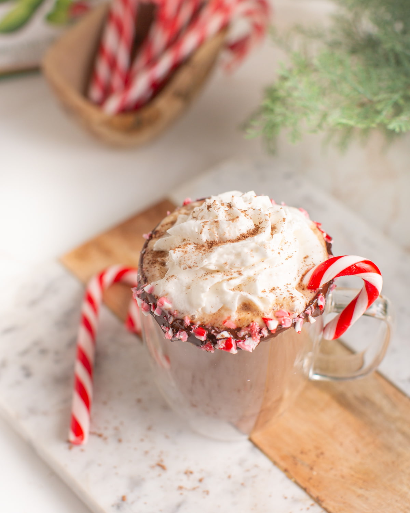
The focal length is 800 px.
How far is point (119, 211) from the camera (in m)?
0.556
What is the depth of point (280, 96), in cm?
50.1
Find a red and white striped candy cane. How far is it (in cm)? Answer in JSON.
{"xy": [90, 345], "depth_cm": 44.1}
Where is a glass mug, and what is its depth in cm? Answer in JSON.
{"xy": [258, 372], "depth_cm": 35.9}
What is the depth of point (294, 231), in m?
0.357
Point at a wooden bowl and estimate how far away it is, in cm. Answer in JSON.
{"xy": [126, 125], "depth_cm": 55.8}
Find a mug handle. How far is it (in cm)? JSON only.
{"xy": [351, 359], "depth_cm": 41.4}
